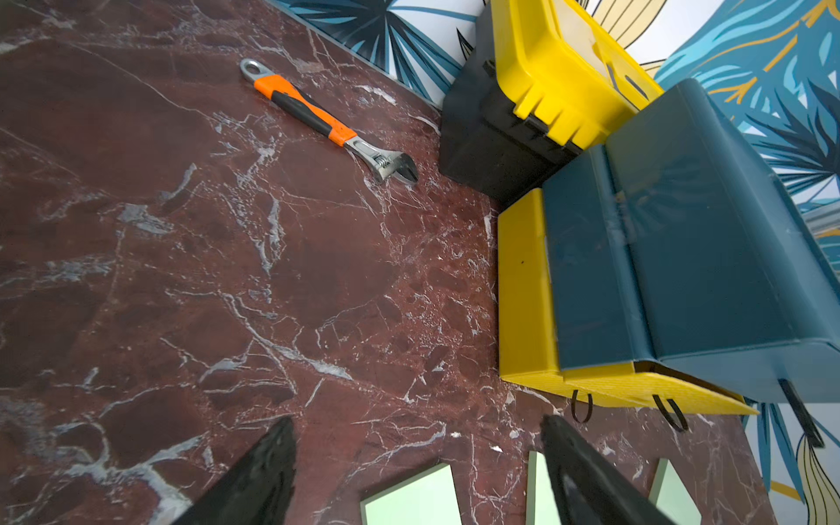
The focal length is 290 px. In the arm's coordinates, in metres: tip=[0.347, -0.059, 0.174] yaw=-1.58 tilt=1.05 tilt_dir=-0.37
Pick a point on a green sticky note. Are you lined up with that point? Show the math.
Green sticky note: pixel (418, 502)
Spot straight below the gripper: (304, 426)
Gap right in the picture ~ 0.091 m
Gap up in the picture ~ -0.048 m
Picture right, in the arm's axes = (cos(yaw), sin(yaw)) = (cos(-1.58), sin(-1.58)) = (-0.009, -1.000)
Picture up, in the arm's axes = (-sin(yaw), cos(yaw)) = (1.000, -0.009)
Move = gap right * picture right + gap up * picture up = 0.091 * (-0.009, -1.000) + (-0.048) * (1.000, -0.009) = (-0.049, -0.091) m
New position = tip + move = (0.347, -0.059) + (-0.049, -0.091) = (0.298, -0.150) m
Distance to move = sqrt((-0.049)**2 + (-0.091)**2) = 0.103 m
Lined up (within 0.02 m)? 0.103 >= 0.02, so no
